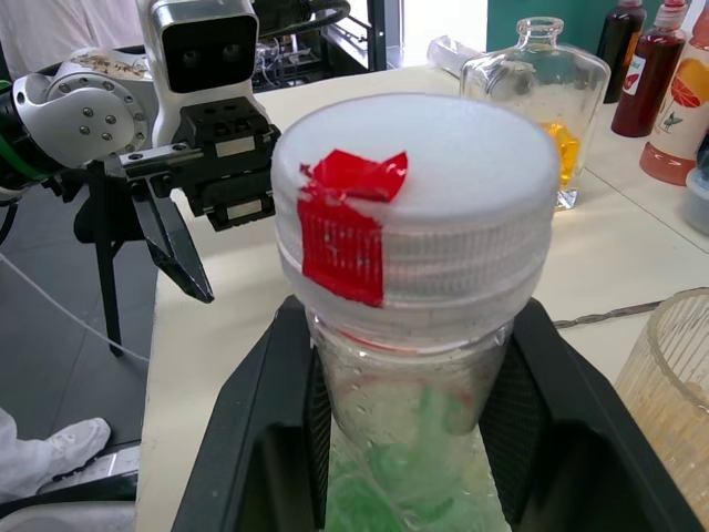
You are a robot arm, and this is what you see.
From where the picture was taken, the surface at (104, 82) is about 24.5 centimetres away.
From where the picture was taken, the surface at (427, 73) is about 63.6 centimetres away.
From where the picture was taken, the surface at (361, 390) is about 6.7 centimetres away.
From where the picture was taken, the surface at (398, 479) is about 8.1 centimetres away.
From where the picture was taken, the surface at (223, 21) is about 18.2 centimetres away.
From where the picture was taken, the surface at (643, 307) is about 27.5 centimetres away.
